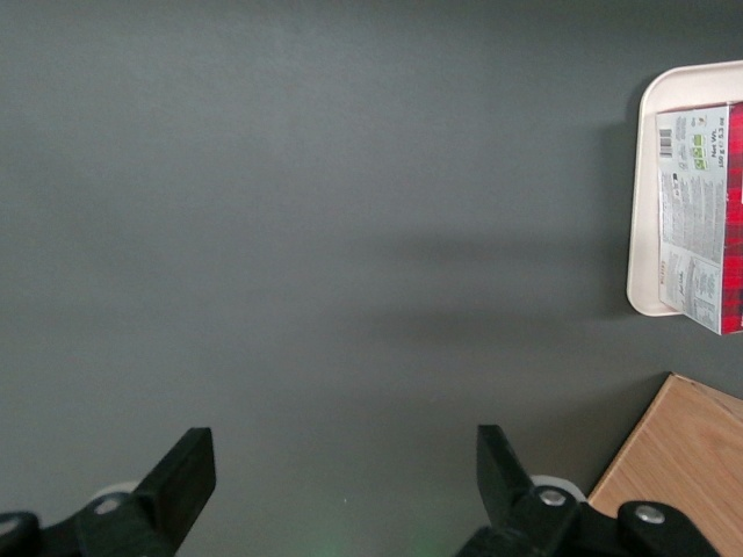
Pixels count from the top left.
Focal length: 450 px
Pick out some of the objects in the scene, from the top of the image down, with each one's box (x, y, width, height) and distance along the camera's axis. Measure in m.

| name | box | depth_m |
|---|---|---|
| white plastic tray | [627, 60, 116, 257] | 0.452 |
| red plaid food box | [656, 103, 87, 231] | 0.414 |
| brown wooden box | [589, 375, 154, 182] | 0.489 |

